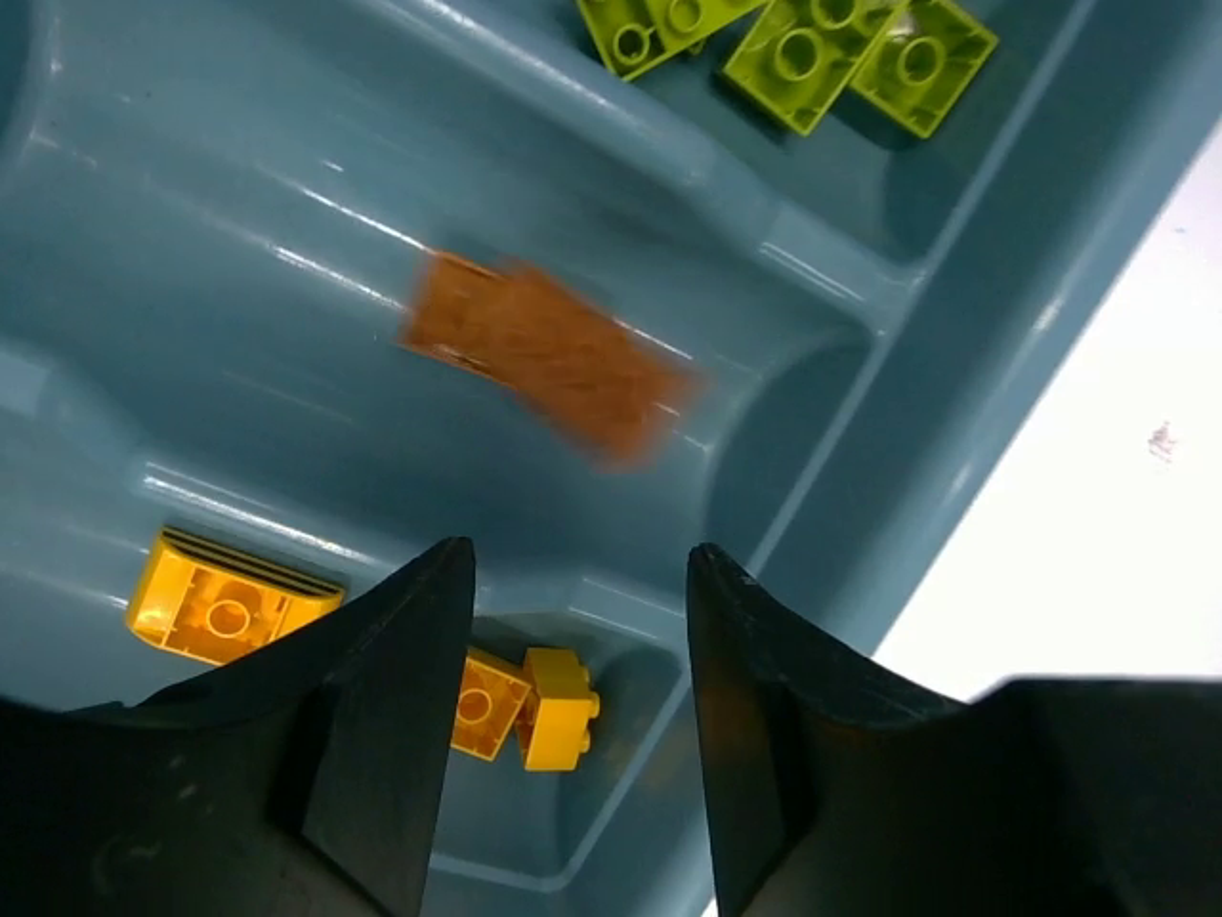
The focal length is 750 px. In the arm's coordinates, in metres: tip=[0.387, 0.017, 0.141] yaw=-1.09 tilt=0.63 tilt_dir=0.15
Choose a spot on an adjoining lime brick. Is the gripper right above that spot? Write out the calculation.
Adjoining lime brick: at (930, 52)
Spot straight below the gripper: (515, 427)
Error right in the image ≈ 0.122 m
Error up in the image ≈ 0.115 m
Image right, in the arm's axes = (cos(yaw), sin(yaw)) = (cos(-1.09), sin(-1.09)) = (0.462, -0.887)
Image up, in the arm's axes = (-sin(yaw), cos(yaw)) = (0.887, 0.462)
Move = error right · image right + error up · image up = 0.122 · (0.462, -0.887) + 0.115 · (0.887, 0.462) = (0.158, -0.055) m
Target = tip + move = (0.387, 0.017) + (0.158, -0.055) = (0.545, -0.038) m
Distance to move = √(0.158² + (-0.055)²) = 0.167 m
Lined up (within 0.02 m)? 0.167 ≥ 0.02, so no
